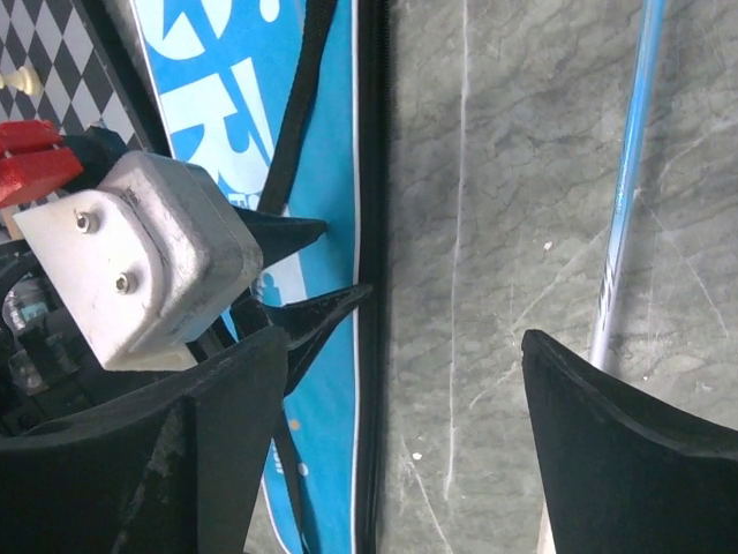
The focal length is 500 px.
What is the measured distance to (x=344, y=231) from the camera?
0.297 m

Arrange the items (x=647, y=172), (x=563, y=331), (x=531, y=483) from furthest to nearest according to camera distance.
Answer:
1. (x=531, y=483)
2. (x=563, y=331)
3. (x=647, y=172)

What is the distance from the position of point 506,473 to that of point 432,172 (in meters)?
0.174

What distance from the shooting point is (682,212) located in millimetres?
184

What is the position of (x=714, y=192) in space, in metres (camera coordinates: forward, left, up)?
(0.175, -0.130, 0.032)

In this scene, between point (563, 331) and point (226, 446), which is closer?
point (226, 446)

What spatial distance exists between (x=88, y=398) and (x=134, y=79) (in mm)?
297

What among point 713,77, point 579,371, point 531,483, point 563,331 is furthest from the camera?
point 531,483

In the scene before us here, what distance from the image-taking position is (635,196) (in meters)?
0.195

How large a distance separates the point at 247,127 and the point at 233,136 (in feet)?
0.050

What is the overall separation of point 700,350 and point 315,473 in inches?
11.30

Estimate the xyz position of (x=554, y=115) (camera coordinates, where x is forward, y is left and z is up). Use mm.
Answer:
(208, -80, 69)

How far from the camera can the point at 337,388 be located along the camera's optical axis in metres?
0.342

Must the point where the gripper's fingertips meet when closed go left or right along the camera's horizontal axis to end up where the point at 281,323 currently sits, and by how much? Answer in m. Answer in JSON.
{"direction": "left", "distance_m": 0.046}

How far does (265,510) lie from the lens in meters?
0.476

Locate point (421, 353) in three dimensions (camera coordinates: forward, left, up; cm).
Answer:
(29.7, -3.2, -4.6)

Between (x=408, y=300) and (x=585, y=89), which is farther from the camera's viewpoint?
(x=408, y=300)

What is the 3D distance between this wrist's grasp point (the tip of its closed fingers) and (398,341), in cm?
15.8

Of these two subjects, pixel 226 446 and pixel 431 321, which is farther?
pixel 431 321

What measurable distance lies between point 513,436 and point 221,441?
203 mm

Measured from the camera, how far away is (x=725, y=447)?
0.194ft

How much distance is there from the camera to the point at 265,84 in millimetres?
306

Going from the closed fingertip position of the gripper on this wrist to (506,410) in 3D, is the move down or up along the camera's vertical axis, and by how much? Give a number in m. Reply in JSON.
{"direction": "down", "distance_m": 0.055}

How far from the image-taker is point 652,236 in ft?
0.637

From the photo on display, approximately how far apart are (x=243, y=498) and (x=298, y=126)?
224mm

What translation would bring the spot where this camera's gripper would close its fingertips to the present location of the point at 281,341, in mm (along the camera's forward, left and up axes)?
(0, 35, -1)

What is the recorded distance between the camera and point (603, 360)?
21.9 cm
